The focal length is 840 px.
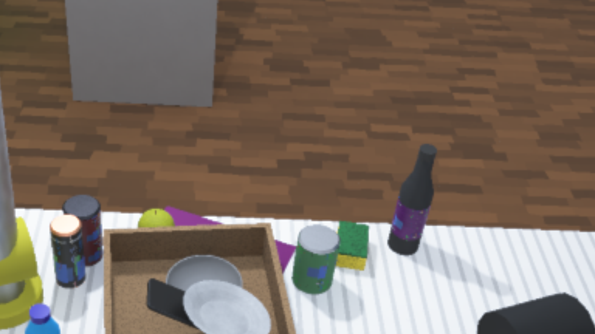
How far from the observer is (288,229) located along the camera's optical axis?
1615mm

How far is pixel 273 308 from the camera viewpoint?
4.733 ft

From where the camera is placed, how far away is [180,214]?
63.56 inches

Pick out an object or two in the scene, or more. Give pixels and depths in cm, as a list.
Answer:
- bottle [412, 204]: 151.7 cm
- can [67, 251]: 137.1 cm
- sponge [352, 245]: 154.4 cm

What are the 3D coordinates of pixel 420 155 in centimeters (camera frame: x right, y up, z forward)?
(21.2, 1.8, 147.4)

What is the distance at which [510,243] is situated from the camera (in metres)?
1.655

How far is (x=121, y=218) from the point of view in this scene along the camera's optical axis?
62.46 inches

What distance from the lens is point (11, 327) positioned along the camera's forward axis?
4.404ft

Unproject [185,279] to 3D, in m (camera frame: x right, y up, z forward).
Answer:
(-0.200, -0.201, 1.466)

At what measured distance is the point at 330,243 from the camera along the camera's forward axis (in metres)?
1.436

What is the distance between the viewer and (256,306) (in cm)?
136.7
